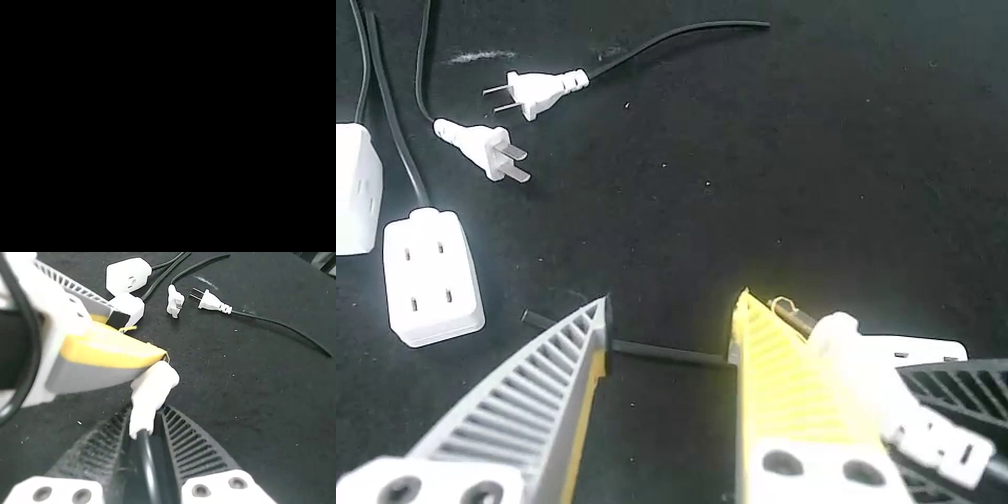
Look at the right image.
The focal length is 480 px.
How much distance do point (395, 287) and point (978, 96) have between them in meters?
0.345

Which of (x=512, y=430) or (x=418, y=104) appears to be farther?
(x=418, y=104)

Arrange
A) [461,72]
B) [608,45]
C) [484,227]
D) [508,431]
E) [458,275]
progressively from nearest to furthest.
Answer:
1. [508,431]
2. [458,275]
3. [484,227]
4. [461,72]
5. [608,45]

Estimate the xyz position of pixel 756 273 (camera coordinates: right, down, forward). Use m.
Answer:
(0.045, 0.013, 0.223)

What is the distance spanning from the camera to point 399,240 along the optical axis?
0.601ft

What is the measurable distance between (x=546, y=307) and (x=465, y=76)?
0.134 metres

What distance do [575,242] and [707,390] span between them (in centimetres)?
8.6

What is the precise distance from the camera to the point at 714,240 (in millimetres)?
228

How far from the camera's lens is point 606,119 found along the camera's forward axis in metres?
0.252

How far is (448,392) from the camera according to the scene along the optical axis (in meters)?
0.180

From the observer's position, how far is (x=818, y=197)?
249mm

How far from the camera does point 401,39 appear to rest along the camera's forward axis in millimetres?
254

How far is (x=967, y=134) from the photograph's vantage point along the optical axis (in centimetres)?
28.7

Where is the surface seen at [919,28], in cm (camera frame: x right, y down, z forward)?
(17.9, -14.9, 32.8)

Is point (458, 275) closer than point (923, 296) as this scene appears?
Yes

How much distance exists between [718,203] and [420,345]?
144 millimetres

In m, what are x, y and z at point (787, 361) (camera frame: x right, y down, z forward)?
(0.026, 0.024, 0.097)

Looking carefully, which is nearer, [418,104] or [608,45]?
[418,104]

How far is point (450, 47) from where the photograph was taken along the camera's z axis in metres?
0.257

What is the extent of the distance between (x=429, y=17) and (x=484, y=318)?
0.591ft

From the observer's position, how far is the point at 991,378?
0.104m

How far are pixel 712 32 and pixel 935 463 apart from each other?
0.264 m

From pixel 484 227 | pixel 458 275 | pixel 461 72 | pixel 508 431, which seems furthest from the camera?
pixel 461 72
